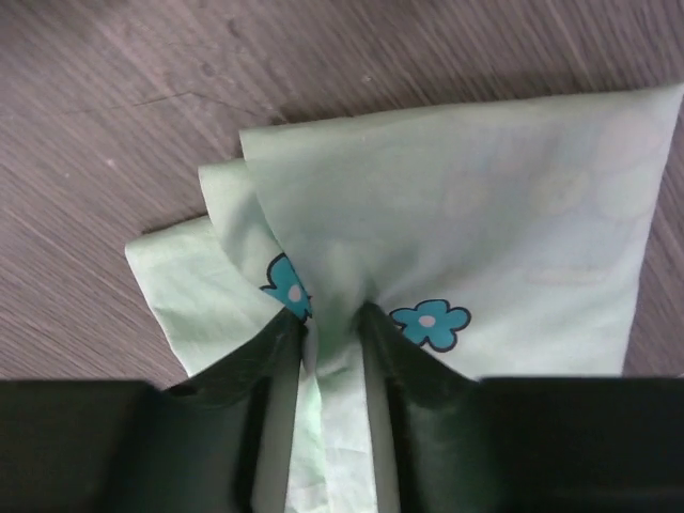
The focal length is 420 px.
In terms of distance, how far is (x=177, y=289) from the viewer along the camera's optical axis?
0.136 m

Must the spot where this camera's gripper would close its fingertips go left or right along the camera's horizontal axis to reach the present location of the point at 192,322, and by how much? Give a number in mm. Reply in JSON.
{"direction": "left", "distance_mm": 46}

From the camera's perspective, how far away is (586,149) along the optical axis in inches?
4.56

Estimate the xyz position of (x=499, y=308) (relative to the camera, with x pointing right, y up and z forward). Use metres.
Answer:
(0.055, -0.016, 0.141)

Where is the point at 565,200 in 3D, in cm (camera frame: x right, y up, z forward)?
(6.8, 1.8, 12.4)

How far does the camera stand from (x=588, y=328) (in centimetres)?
14.6

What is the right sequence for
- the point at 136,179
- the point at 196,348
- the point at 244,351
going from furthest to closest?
1. the point at 196,348
2. the point at 136,179
3. the point at 244,351

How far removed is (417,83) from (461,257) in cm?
5.3

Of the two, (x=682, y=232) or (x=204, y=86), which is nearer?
(x=204, y=86)

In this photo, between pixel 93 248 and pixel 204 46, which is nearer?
pixel 204 46

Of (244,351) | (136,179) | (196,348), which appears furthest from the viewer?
(196,348)

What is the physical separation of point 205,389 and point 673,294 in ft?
0.535

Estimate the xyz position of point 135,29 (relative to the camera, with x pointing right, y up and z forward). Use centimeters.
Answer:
(-5.1, 5.9, 10.5)

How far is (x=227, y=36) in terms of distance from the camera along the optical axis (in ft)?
0.349

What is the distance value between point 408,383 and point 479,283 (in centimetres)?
6.9

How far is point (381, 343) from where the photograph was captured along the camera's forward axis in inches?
4.03

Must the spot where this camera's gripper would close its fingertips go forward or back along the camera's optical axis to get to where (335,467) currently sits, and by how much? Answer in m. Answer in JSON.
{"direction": "forward", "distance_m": 0.022}

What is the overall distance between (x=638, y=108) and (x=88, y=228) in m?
0.165

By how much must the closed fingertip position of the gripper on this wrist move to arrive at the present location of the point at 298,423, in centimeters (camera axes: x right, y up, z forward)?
(-1.2, -4.4, 1.0)

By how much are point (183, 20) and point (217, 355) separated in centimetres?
10.3

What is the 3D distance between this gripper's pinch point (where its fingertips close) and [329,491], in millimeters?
85

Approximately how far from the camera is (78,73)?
11.0 cm

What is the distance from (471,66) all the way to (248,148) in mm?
64

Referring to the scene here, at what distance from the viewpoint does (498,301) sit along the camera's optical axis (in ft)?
0.459

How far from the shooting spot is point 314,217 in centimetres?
12.3

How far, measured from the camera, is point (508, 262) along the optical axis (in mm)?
133

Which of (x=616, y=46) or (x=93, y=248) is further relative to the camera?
(x=93, y=248)
